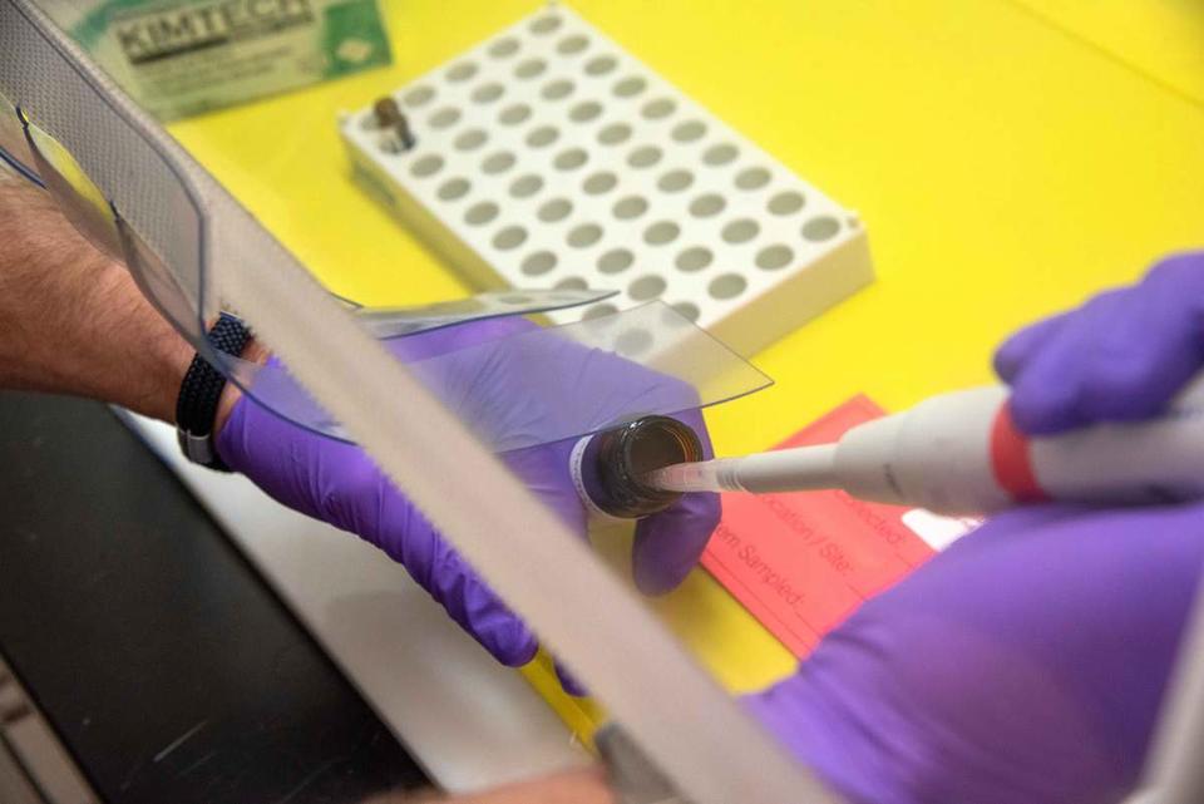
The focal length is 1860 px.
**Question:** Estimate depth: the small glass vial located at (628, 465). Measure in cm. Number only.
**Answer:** 52.4

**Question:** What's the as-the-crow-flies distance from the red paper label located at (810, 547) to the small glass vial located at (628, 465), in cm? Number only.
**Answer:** 6.5

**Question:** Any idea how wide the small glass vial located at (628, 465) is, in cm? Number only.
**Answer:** 2.7

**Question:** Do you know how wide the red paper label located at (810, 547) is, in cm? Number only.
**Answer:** 7.1

